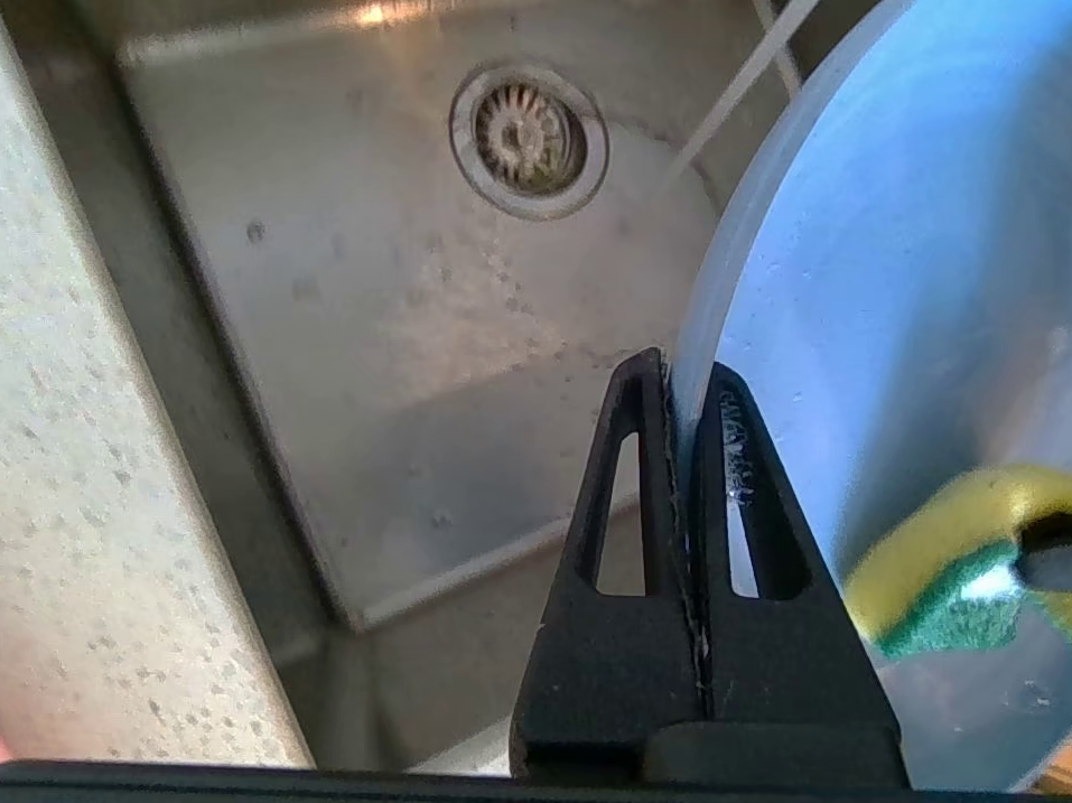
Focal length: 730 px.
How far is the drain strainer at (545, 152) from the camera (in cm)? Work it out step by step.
True size: about 11.8 cm
Edges: (457, 93), (597, 187)
Apparent size = sqrt((597 - 457)^2 + (187 - 93)^2) = 169 px
Depth = focal length * true size / apparent size = 730 * 11.8 / 169 = 51.0 cm
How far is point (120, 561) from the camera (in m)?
0.231
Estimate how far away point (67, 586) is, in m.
0.225
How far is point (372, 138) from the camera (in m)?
0.483
